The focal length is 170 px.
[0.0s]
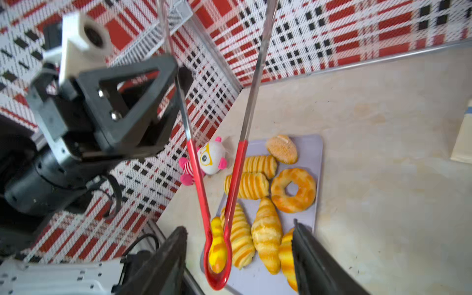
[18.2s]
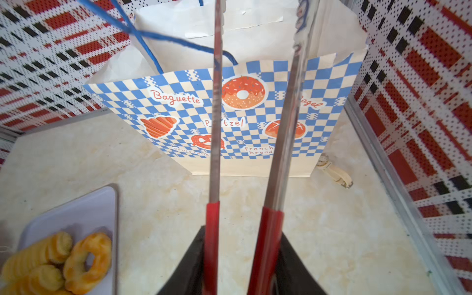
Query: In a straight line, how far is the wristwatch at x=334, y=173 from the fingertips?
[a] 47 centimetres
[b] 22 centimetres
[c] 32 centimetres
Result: [c] 32 centimetres
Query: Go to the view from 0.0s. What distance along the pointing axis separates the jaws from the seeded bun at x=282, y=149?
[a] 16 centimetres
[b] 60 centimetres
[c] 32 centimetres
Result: [c] 32 centimetres
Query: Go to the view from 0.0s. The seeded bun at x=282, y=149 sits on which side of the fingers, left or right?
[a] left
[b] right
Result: [b] right
